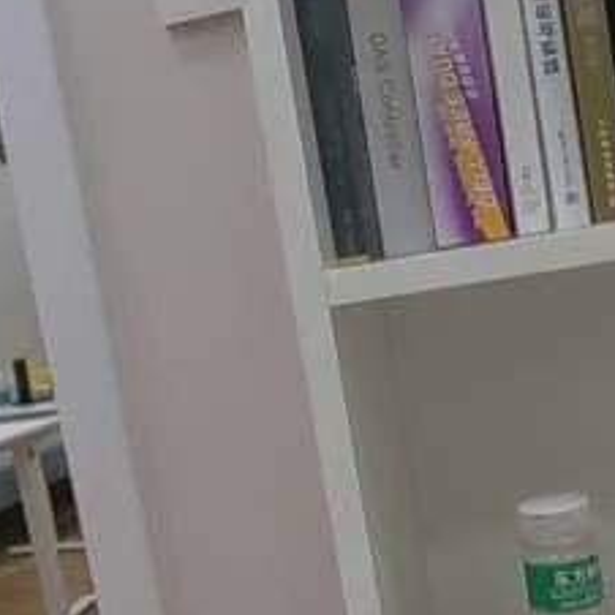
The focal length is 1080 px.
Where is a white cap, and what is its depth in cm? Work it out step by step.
Position in the image: (551, 518)
Edge pixels: (518, 521), (591, 521)
Span in the image = 591 - 518 = 73 px
True span ~ 3.8 cm
Distance from the camera = focal length * true span / span in the image = 1080 * 3.8 / 73 = 56.2 cm
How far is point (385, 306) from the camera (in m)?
0.77
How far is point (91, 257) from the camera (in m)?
0.81
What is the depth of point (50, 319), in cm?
81.8
